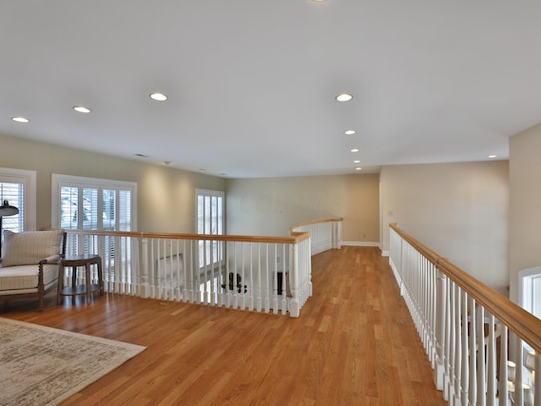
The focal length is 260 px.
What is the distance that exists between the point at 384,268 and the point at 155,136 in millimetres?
5020

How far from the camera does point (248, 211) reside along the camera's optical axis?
980 cm

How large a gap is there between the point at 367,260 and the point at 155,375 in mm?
5356

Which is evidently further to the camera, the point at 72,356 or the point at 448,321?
the point at 72,356

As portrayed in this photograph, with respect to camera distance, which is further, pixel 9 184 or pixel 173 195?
pixel 173 195

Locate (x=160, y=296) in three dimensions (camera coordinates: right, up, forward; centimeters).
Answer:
(-159, -135, 381)

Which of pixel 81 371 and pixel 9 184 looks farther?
pixel 9 184

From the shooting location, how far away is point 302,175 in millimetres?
8930

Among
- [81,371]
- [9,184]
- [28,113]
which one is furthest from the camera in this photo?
[9,184]

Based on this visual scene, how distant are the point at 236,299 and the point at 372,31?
3.13m

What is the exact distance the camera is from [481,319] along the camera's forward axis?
52.7 inches

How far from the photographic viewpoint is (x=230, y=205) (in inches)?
395

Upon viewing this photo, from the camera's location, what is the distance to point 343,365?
6.98 feet

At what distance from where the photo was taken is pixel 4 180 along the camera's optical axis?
12.8 ft

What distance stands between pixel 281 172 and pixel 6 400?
283 inches

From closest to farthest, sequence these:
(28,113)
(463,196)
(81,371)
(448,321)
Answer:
(448,321)
(81,371)
(28,113)
(463,196)

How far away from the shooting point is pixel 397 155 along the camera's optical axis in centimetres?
526

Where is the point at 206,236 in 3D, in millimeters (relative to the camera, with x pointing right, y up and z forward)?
(-870, -460, 3602)

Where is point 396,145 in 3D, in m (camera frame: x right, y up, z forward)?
(2.19, 1.00, 4.32)

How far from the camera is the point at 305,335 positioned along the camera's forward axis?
104 inches

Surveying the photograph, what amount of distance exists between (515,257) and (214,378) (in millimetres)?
4355

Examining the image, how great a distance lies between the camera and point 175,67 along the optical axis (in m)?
1.97

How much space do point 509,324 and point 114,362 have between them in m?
2.72
